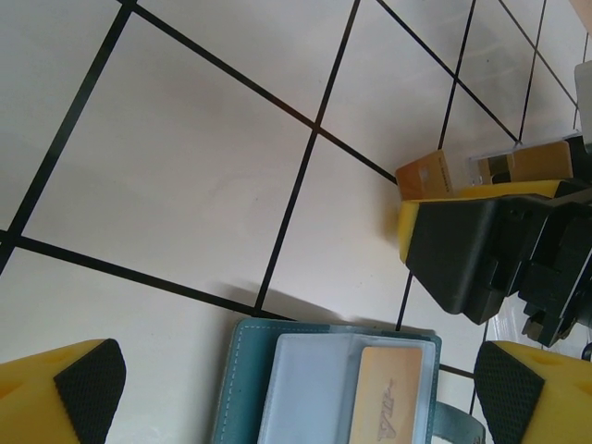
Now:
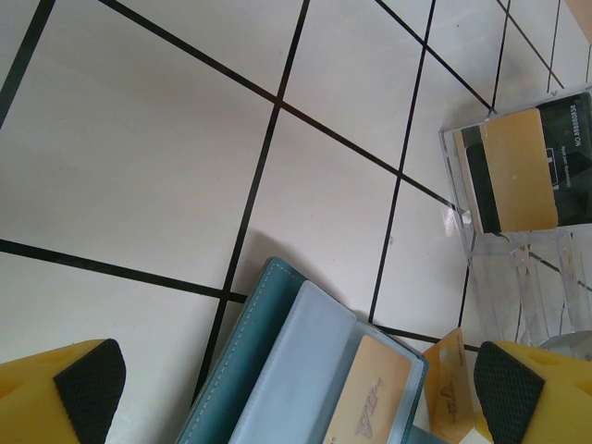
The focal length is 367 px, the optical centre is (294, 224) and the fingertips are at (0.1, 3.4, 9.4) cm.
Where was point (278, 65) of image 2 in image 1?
[318, 92]
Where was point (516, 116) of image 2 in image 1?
[545, 147]
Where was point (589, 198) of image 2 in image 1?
out of view
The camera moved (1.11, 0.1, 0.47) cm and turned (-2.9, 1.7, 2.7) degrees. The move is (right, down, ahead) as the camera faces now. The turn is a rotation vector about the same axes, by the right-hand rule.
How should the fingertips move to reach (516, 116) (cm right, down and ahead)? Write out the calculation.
In image 1: (545, 147)
Lens distortion: small
Corrected for the turn = (545, 147) rotated by (2.9, -1.7, -2.7) degrees = (528, 118)
Parallax in x = 528 - 516 = 12 px
Pixels from centre = 528 - 294 = 234 px
Depth = (focal length * move right - pixels from centre * move ahead) / parallax = (367 * 1.11 - 234 * 0.47) / 12 = (407.37 - 109.98) / 12 = 297.39 / 12 = 24.8 cm
Right of the camera ~ 15.2 cm
Down from the camera ~ -7.4 cm
From the fingertips = (right, down, depth) - fingertips = (15.2, -7.4, 24.8) - (0.1, 3.4, 9.4) = (15.1, -10.8, 15.4) cm
If I closed now, would that point be between the fingertips? no
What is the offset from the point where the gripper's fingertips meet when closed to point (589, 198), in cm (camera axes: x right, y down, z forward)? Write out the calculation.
In image 1: out of view, so can't triangulate
Depth ~ 24.5 cm
Right of the camera ~ 20.0 cm
Down from the camera ~ -1.7 cm
From the fingertips = (right, down, depth) - fingertips = (20.0, -1.7, 24.5) - (0.1, 3.4, 9.4) = (19.9, -5.1, 15.1) cm
If I closed now, would that point be between the fingertips? no
